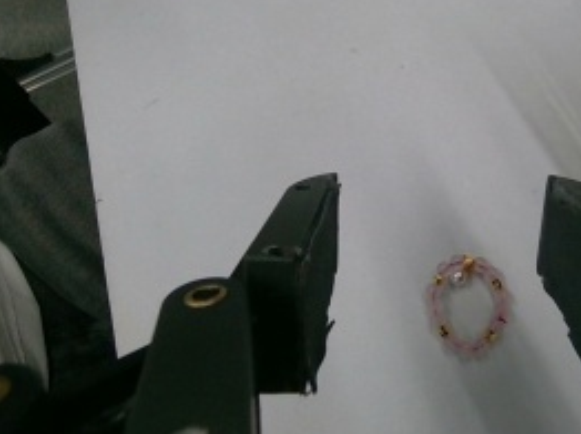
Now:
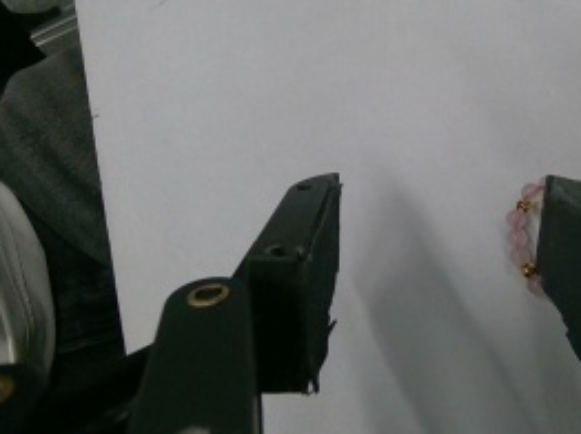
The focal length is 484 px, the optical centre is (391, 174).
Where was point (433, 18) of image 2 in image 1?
[380, 121]
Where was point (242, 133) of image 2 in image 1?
[223, 218]
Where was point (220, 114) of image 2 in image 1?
[204, 200]
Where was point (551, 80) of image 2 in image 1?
[472, 177]
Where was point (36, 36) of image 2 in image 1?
[26, 83]
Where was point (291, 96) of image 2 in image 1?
[264, 186]
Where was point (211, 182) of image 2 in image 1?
[196, 260]
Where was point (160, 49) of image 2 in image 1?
[154, 142]
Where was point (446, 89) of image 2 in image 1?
[389, 183]
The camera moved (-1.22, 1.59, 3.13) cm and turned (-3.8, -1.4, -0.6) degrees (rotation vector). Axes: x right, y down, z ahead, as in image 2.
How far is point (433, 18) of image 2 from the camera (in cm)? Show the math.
Same point in image 1: (380, 121)
Lens distortion: small
Corrected for the turn = (380, 121) rotated by (3.8, 1.4, 0.6) degrees = (393, 88)
Disparity in y = 88 − 18 = 70 px
Pixels from centre = 88 − 174 = -86 px
Depth = (focal length × move down − pixels from centre × move ahead) ÷ disparity = (484 × 1.59 − (-86) × 3.13) ÷ 70 = (769.56 − (-269.18)) ÷ 70 = 1038.74 ÷ 70 = 14.8 cm
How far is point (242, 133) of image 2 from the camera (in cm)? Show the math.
Same point in image 1: (223, 218)
Lens distortion: small
Corrected for the turn = (223, 218) rotated by (3.8, 1.4, 0.6) degrees = (236, 184)
Disparity in y = 184 − 133 = 51 px
Pixels from centre = 184 − 174 = 10 px
Depth = (focal length × move down − pixels from centre × move ahead) ÷ disparity = (484 × 1.59 − 10 × 3.13) ÷ 51 = (769.56 − 31.3) ÷ 51 = 738.26 ÷ 51 = 14.5 cm
